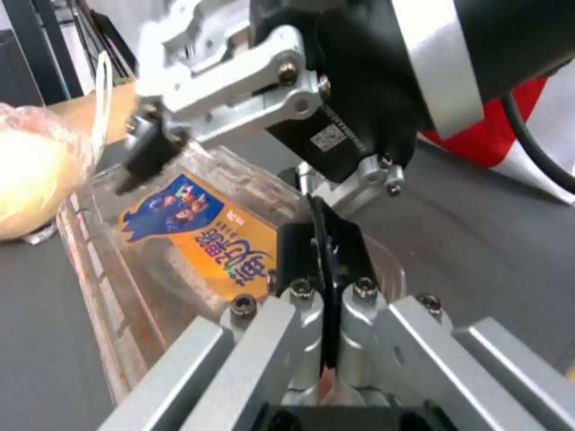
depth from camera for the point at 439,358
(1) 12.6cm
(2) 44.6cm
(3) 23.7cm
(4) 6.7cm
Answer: (4) 6.7cm
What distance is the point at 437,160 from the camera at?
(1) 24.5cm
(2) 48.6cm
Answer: (1) 24.5cm
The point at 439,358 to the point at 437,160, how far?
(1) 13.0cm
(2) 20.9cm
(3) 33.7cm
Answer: (2) 20.9cm
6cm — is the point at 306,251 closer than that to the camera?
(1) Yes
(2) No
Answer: (2) No
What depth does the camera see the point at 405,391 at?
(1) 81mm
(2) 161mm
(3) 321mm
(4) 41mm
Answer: (1) 81mm
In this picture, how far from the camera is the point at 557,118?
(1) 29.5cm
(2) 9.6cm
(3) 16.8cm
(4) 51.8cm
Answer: (3) 16.8cm
